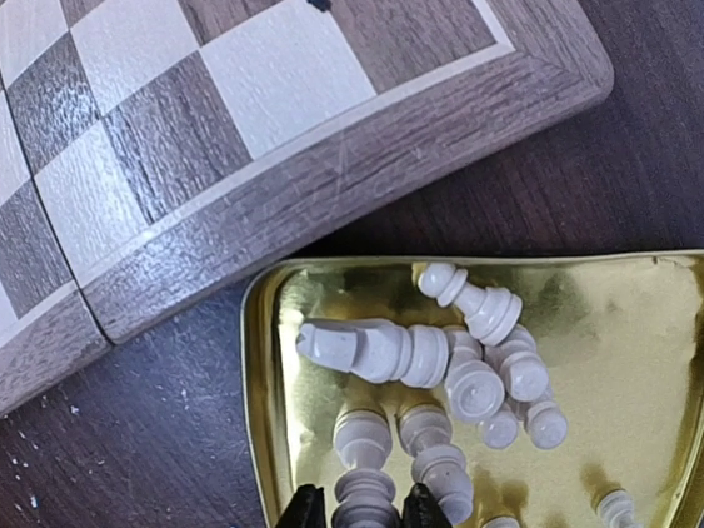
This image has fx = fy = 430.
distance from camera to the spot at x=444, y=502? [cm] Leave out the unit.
8.6

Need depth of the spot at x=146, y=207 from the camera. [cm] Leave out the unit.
9.0

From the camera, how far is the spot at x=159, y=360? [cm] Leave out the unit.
12.4

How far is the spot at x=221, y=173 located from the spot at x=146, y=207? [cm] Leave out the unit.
2.0

